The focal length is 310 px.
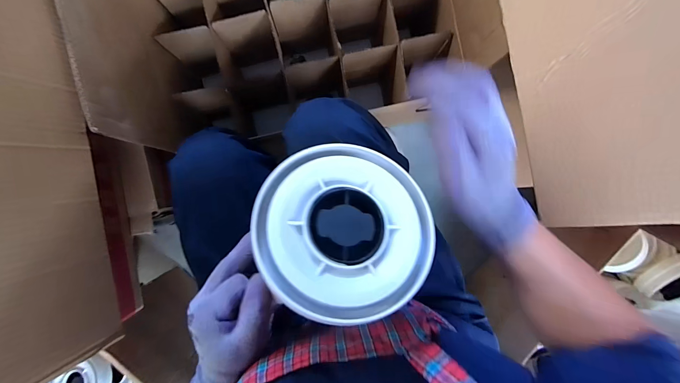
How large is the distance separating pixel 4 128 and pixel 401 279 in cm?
43.0

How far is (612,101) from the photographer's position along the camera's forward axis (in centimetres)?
34.1

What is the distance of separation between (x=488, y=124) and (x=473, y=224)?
0.095 metres

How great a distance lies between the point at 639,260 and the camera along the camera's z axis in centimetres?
78.2

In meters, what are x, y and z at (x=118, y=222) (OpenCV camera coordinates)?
(-0.361, 0.051, 0.506)

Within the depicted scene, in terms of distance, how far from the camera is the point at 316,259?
218mm

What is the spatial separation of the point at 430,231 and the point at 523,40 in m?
0.279

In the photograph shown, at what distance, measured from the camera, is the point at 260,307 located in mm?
268

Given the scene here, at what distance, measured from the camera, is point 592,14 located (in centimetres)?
32.2

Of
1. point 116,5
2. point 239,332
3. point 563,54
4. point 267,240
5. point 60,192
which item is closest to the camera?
point 267,240

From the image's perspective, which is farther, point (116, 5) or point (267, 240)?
point (116, 5)

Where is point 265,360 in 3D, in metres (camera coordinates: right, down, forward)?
(-0.067, 0.153, 0.282)

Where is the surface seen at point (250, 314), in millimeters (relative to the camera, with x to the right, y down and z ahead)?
(-76, 105, 265)

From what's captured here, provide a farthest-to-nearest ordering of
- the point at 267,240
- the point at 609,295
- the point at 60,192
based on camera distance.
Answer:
1. the point at 60,192
2. the point at 609,295
3. the point at 267,240

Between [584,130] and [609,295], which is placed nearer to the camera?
[609,295]

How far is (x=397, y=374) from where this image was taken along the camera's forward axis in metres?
0.245

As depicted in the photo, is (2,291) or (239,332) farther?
(2,291)

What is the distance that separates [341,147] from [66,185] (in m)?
0.380

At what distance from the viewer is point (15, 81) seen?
1.093 feet

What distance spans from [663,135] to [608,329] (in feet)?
0.676

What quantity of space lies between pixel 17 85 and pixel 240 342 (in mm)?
364

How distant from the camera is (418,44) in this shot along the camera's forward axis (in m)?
0.621

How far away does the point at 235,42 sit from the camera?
0.659 meters
